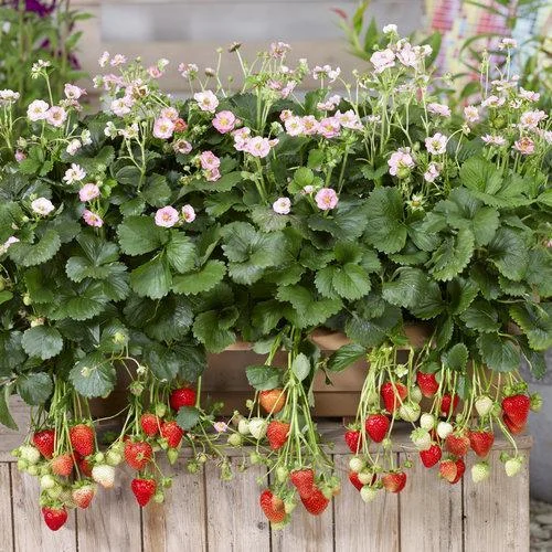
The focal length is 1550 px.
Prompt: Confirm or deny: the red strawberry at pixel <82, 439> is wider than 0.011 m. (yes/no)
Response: yes

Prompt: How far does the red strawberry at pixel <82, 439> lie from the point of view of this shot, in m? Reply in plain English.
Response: The red strawberry at pixel <82, 439> has a depth from the camera of 1.62 m.

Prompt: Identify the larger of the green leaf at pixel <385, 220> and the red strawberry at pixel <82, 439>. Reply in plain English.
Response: Comparing the green leaf at pixel <385, 220> and the red strawberry at pixel <82, 439>, the one that measures more along its longest axis is the green leaf.

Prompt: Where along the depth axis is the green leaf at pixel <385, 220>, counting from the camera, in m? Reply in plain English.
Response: The distance between the lens and the green leaf at pixel <385, 220> is 1.59 m.

